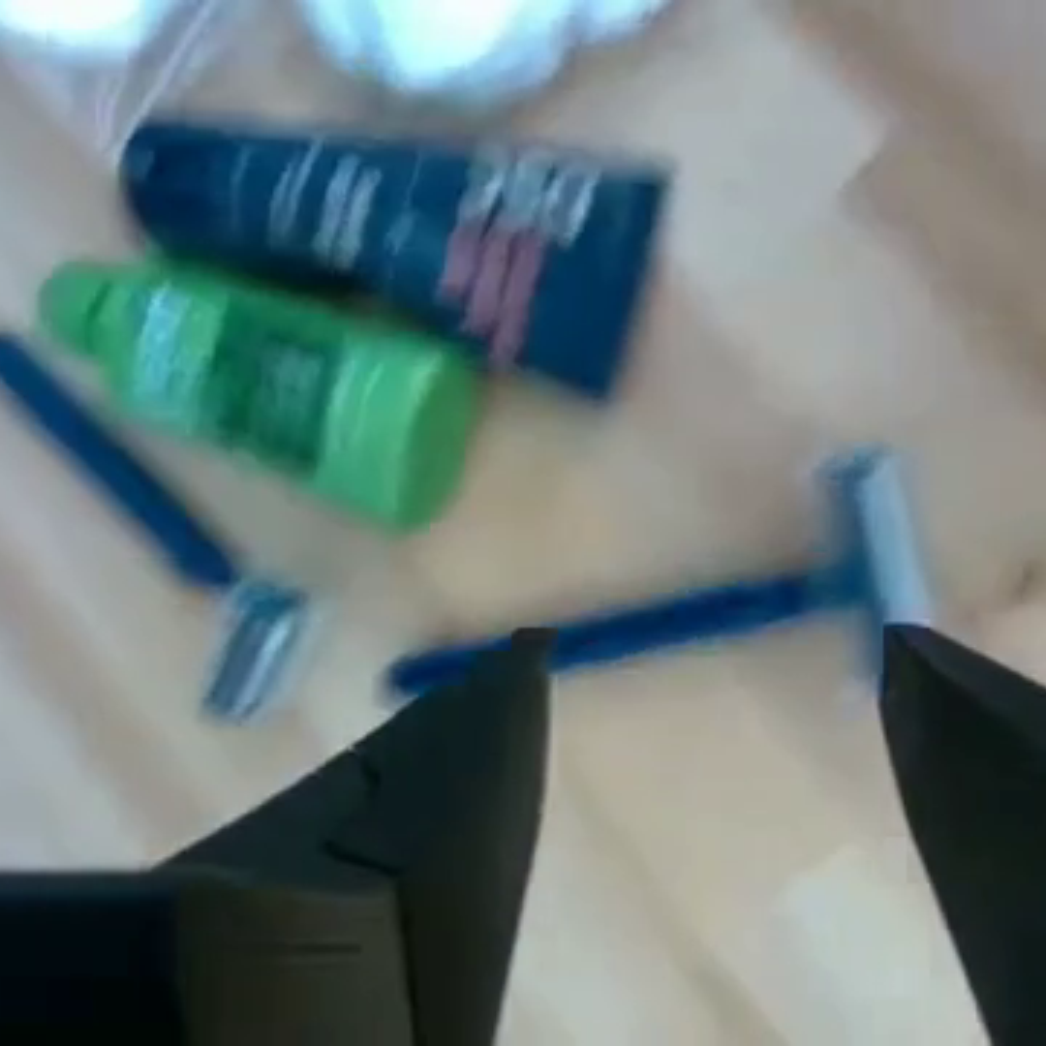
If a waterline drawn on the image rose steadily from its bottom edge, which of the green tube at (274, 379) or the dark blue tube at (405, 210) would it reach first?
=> the green tube
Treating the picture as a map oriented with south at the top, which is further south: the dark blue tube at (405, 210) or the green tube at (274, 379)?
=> the dark blue tube
